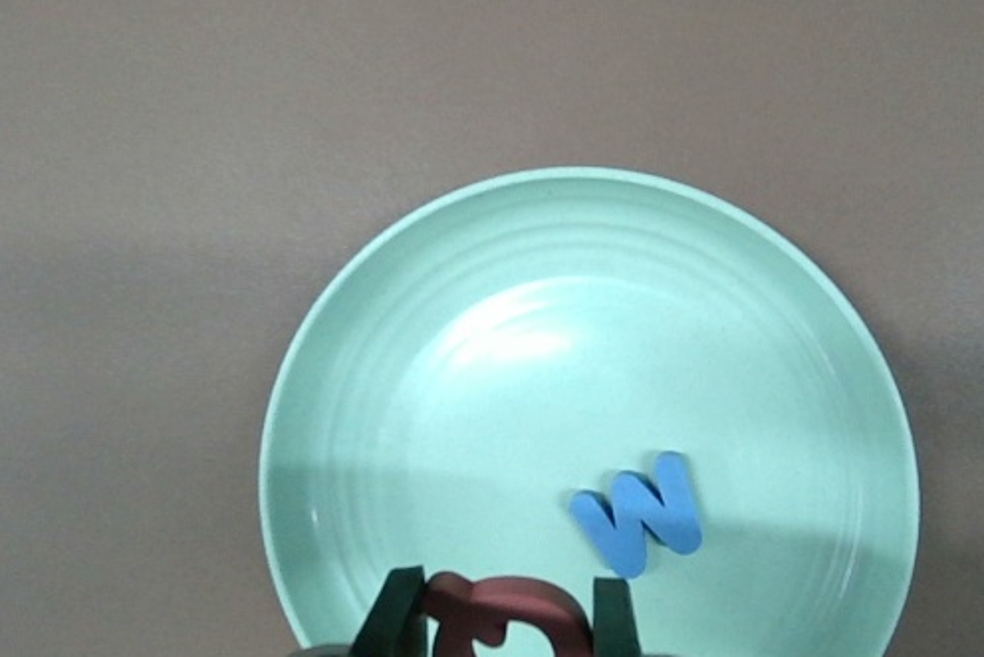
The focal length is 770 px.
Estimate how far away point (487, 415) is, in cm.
25.6
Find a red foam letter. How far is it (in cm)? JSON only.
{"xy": [524, 602], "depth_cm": 15.5}
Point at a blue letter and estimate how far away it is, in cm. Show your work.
Pixel: (639, 509)
Edge pixels: (592, 542), (693, 495)
Apparent size = sqrt((693 - 592)^2 + (542 - 495)^2) = 111 px
True size: about 3.6 cm
Distance = focal length * true size / apparent size = 770 * 3.6 / 111 = 25.0 cm
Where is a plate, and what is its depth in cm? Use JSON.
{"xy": [512, 364], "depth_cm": 25.4}
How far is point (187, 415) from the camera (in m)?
0.277
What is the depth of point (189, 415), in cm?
27.7
